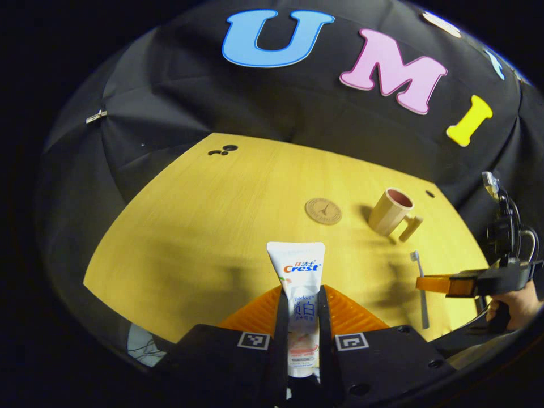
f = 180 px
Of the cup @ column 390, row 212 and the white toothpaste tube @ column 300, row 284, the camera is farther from the cup.
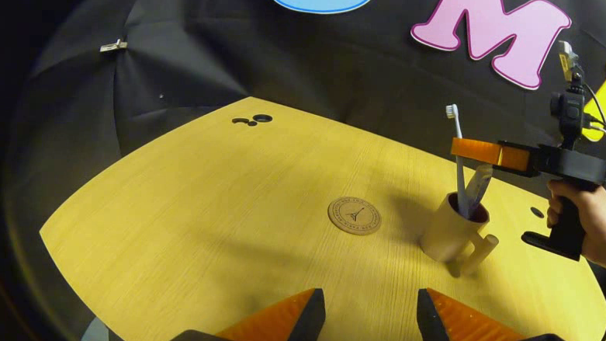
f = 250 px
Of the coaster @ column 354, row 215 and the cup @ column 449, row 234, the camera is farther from the coaster.
